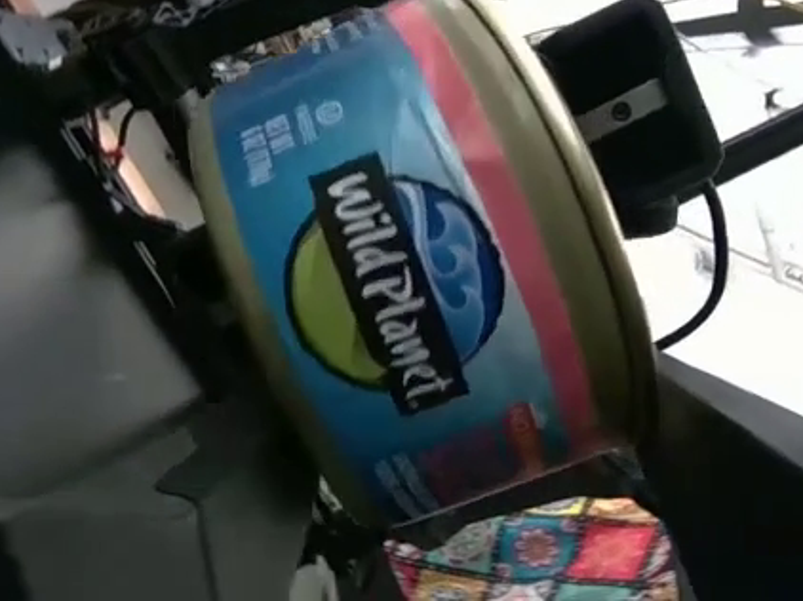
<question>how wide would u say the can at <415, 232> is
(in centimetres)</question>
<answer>5.3 centimeters</answer>
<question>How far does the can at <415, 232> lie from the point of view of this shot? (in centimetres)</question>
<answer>8.6 centimeters</answer>
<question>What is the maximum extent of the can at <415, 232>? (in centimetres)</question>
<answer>7.8 centimeters</answer>
